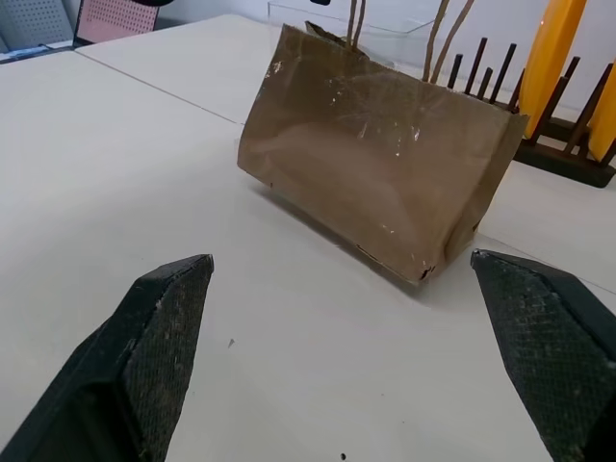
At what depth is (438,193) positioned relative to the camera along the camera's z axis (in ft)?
0.785

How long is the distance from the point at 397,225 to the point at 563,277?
179mm

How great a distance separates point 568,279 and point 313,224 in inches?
9.45

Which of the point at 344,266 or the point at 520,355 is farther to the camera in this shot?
the point at 344,266

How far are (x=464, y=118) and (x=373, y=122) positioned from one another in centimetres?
6.0

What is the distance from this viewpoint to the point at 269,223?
307 millimetres

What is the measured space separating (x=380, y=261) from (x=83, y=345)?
0.714 ft

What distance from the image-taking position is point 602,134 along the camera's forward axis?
0.393m

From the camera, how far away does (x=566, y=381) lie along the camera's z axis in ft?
0.220

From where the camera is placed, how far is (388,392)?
7.88 inches

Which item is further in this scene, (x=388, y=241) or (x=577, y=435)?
(x=388, y=241)

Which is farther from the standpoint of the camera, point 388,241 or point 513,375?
point 388,241

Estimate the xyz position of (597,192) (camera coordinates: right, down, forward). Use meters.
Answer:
(0.319, -0.040, 0.404)

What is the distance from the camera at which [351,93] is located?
0.267 m

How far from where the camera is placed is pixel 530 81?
1.294 ft

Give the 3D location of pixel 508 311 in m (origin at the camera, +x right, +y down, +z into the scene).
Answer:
(0.047, 0.019, 0.085)

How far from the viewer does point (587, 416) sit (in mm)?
62

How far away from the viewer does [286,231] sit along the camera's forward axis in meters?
0.301

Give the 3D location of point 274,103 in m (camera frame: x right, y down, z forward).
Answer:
(-0.022, -0.100, 0.298)

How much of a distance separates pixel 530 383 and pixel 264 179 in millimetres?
258

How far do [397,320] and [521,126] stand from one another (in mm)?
141
